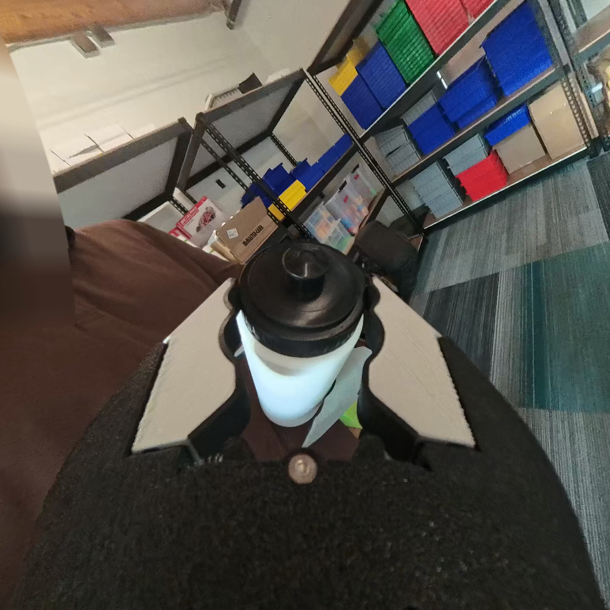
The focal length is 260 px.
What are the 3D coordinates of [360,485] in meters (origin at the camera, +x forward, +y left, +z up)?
(0.049, -0.011, -0.035)

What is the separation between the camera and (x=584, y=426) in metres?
0.87

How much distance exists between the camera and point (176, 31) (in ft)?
7.05

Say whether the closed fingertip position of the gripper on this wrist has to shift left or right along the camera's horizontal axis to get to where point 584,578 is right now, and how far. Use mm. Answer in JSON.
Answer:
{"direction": "right", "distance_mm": 46}

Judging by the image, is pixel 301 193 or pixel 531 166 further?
pixel 531 166

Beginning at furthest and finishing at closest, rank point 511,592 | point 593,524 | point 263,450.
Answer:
point 593,524, point 263,450, point 511,592

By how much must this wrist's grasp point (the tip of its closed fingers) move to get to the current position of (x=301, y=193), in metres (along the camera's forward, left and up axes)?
(1.492, 0.023, 0.706)

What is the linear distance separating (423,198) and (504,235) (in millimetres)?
857

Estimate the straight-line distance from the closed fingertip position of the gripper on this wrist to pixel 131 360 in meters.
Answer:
0.24

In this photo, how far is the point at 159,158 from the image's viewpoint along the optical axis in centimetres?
133.4

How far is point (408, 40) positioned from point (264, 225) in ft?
5.58

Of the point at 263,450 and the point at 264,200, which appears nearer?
the point at 263,450

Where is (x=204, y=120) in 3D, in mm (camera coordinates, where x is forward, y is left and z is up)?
(1337, 527, 962)

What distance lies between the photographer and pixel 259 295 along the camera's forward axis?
0.12 metres

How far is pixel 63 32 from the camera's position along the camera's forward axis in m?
1.61

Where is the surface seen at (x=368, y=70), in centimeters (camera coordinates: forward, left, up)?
(194.8, -48.0, 178.9)

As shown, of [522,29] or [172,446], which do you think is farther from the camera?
[522,29]

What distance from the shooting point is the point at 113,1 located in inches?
72.39

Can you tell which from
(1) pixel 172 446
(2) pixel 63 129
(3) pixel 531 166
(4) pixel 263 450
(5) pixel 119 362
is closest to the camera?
(1) pixel 172 446

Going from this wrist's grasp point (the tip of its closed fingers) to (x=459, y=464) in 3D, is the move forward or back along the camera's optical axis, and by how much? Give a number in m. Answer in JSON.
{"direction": "back", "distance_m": 0.096}

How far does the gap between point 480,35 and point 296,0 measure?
162.8cm

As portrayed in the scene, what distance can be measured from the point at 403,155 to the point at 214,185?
1657 mm

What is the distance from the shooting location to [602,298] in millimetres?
1098

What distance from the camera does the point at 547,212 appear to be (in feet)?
5.50

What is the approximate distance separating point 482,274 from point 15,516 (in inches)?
82.26

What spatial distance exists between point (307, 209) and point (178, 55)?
178.9cm

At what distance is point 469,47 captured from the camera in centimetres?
203.5
